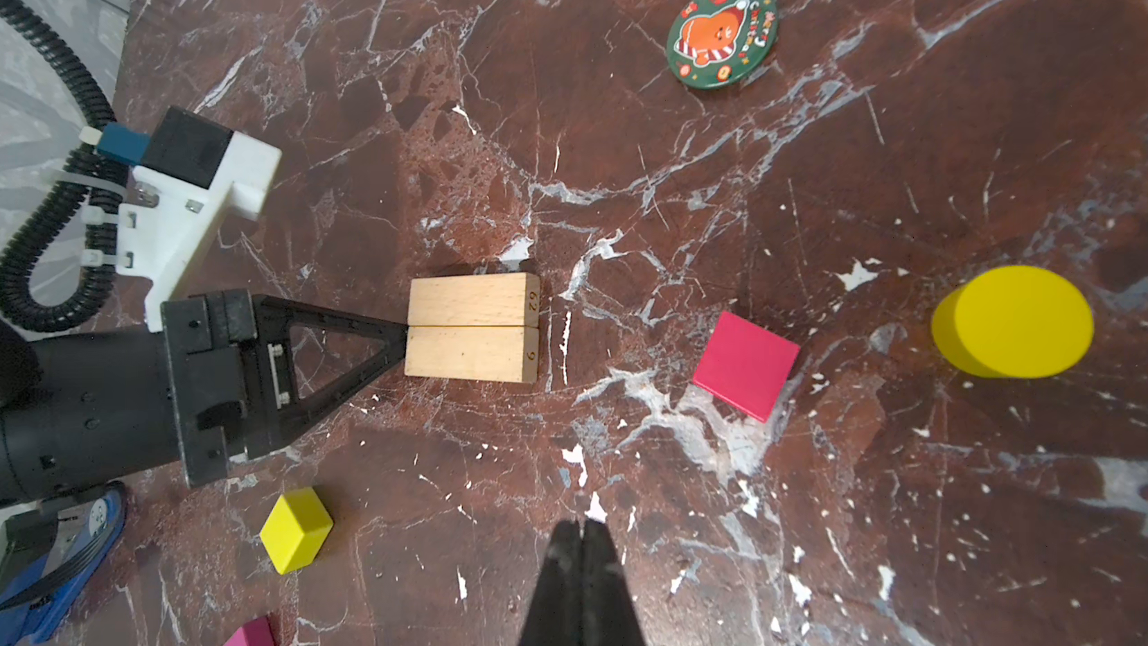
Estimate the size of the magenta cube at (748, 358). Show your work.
Real size ~ 3.0 cm
Opposite edges: (727, 403), (763, 328)
Apparent size = sqrt((763 - 727)**2 + (403 - 328)**2) = 83 px
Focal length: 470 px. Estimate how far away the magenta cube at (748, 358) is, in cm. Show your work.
Distance from the camera = focal length * real size / apparent size = 470 * 3.0 / 83 = 17.0 cm
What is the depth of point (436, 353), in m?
0.247
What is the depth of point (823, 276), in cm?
18.5
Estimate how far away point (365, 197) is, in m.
0.313
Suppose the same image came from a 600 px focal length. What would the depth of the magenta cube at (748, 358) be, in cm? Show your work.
Distance from the camera = focal length * real size / apparent size = 600 * 3.0 / 83 = 21.7 cm
